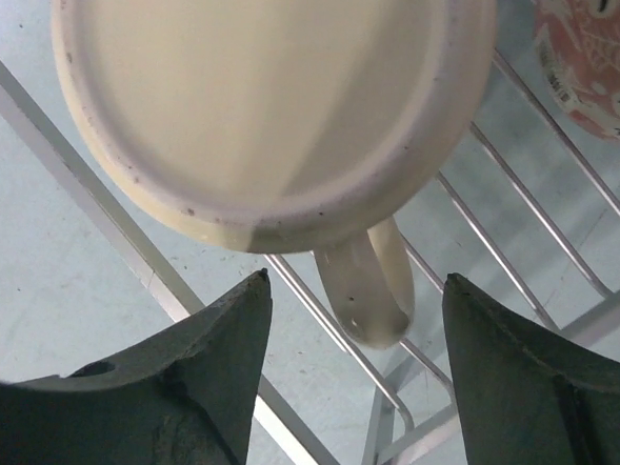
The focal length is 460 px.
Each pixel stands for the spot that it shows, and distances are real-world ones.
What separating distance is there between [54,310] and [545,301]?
27.6cm

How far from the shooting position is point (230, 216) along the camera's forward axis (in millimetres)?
105

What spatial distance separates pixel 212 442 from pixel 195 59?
8.1 centimetres

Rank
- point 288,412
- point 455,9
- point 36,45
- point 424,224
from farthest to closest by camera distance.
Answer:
point 36,45
point 424,224
point 288,412
point 455,9

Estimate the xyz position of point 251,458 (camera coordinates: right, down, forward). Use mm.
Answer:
(-33, 131, 268)

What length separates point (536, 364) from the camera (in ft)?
0.240

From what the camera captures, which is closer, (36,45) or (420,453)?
(420,453)

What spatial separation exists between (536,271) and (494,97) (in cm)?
8.6

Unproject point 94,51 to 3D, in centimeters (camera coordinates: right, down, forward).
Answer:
(-4.9, -4.2, 10.9)

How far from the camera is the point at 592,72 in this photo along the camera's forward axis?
118 mm

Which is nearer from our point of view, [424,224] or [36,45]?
[424,224]

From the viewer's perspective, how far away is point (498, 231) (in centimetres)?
21.2

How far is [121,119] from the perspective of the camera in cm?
11.0

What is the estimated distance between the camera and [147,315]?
0.269m

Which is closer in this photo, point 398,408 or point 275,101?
point 275,101

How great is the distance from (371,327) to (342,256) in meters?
0.018

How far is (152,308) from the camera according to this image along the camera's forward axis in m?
0.268

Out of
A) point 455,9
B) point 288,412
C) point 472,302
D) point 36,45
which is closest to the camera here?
point 455,9

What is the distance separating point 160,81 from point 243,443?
9.0 cm

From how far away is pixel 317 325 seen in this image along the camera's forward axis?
244 mm

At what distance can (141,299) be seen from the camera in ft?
0.881

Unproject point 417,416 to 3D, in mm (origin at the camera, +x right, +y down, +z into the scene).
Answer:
(58, 98, 238)

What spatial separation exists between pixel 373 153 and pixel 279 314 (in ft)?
0.549
